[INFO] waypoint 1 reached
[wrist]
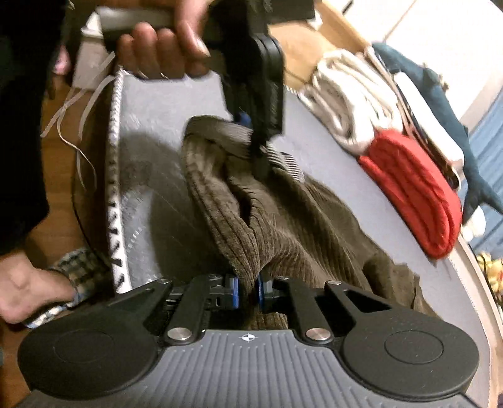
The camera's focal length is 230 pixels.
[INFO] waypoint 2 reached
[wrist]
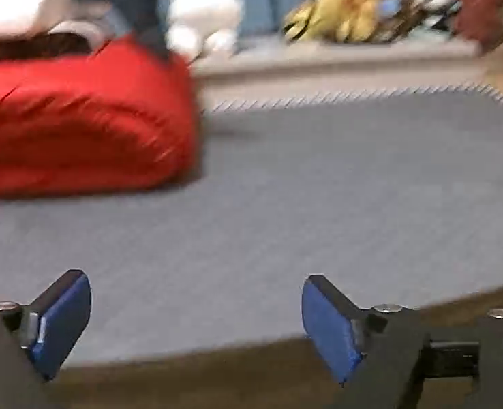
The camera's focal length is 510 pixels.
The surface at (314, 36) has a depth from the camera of 1547 millimetres.
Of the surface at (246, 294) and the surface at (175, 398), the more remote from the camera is the surface at (246, 294).
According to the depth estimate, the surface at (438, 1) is 1411 millimetres from the camera.
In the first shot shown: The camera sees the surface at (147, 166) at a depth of 267 millimetres.
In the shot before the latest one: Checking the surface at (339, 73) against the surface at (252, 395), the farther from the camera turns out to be the surface at (339, 73).
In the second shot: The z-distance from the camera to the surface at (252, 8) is 1896 millimetres.
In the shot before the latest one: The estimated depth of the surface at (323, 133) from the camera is 973 millimetres.
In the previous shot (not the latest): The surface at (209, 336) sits 57 millimetres from the camera.
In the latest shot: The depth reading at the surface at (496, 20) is 1261 millimetres.
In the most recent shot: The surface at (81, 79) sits 862 millimetres from the camera.
